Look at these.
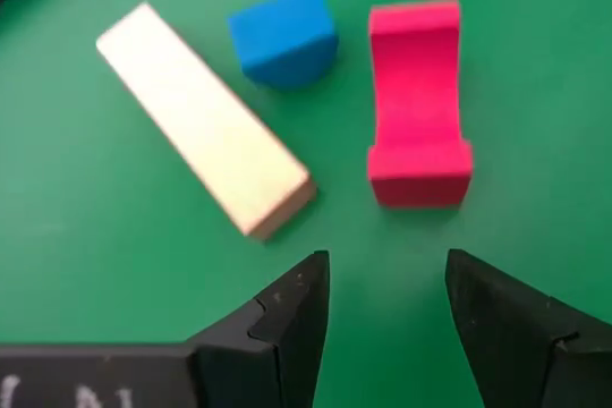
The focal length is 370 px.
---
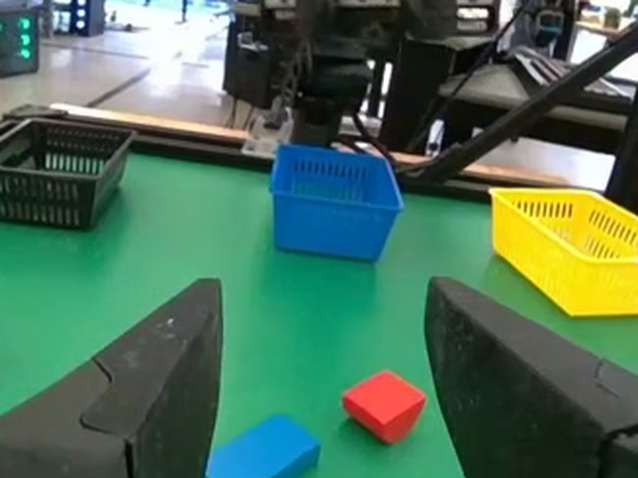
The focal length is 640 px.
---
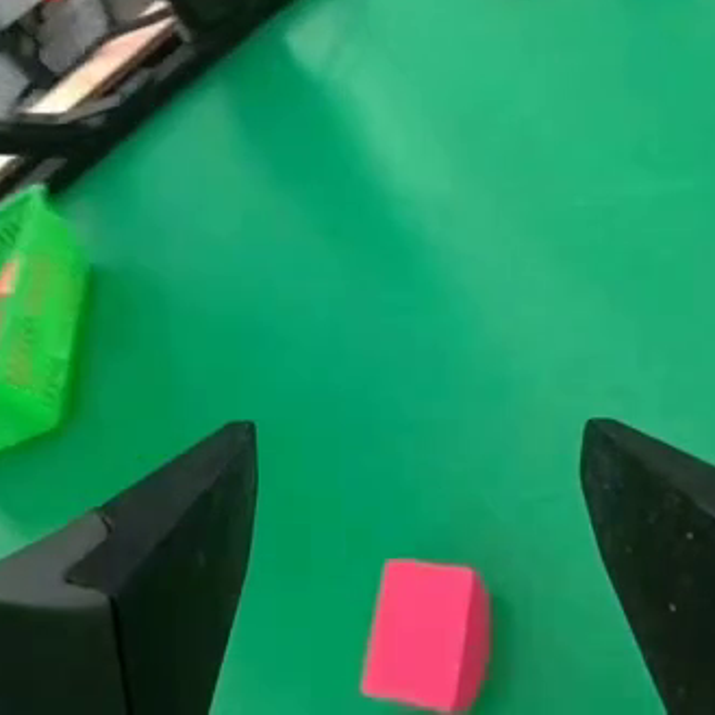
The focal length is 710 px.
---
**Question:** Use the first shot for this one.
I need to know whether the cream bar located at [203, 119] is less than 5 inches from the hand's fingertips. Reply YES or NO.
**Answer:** YES.

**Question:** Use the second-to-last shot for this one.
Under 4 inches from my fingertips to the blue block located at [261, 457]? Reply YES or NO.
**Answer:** NO.

